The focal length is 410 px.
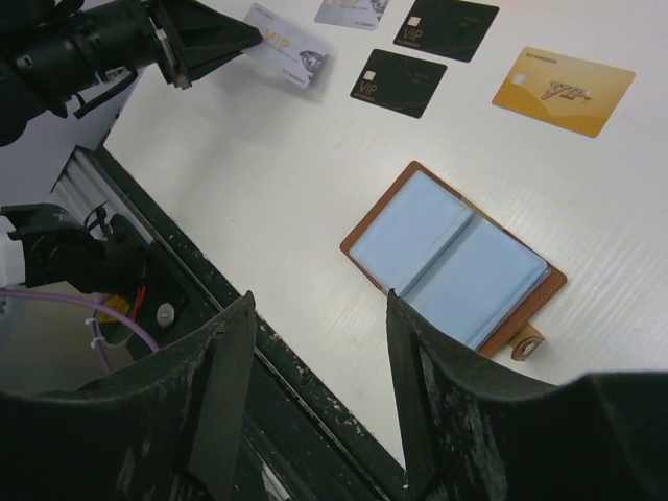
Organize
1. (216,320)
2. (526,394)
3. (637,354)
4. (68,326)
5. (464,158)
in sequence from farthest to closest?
(68,326) > (464,158) > (637,354) > (216,320) > (526,394)

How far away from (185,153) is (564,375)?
47.8 cm

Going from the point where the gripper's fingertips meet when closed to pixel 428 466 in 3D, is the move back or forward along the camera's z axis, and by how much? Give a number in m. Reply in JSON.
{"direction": "back", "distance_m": 0.063}

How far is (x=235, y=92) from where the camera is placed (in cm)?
49.8

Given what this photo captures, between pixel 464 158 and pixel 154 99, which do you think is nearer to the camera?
pixel 464 158

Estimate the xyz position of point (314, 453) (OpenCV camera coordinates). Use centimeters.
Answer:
(-2.0, 17.8, 36.2)

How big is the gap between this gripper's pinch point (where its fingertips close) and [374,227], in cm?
22.0

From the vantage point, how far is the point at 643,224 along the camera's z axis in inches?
10.74

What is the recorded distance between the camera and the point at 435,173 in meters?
0.352

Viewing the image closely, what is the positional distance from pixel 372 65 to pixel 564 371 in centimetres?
32.0

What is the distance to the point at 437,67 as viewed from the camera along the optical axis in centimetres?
37.0

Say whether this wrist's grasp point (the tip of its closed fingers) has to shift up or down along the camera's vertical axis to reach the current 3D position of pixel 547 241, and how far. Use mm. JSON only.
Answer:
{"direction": "up", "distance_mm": 28}

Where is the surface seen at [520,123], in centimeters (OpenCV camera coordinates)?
(14.7, -10.3, 32.5)

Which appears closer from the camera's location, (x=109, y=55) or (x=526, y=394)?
(x=526, y=394)

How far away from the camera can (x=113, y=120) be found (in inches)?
26.30

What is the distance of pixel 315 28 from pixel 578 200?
0.331 meters

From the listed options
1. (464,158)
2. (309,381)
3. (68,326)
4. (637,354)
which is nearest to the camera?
(637,354)

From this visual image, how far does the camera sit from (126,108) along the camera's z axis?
0.614 m

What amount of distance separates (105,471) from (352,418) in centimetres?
31.9

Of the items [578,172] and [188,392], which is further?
[578,172]

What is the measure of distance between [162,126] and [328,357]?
40.2 cm

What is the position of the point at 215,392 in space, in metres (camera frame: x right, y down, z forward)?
(-0.029, 0.034, 0.098)

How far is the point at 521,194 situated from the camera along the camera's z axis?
0.315 meters

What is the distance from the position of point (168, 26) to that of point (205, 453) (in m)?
0.382

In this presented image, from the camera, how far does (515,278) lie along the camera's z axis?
29.5 cm

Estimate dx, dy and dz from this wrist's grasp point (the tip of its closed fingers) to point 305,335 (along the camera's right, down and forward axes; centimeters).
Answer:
(-2.4, 5.8, 23.7)

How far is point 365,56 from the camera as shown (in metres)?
0.412
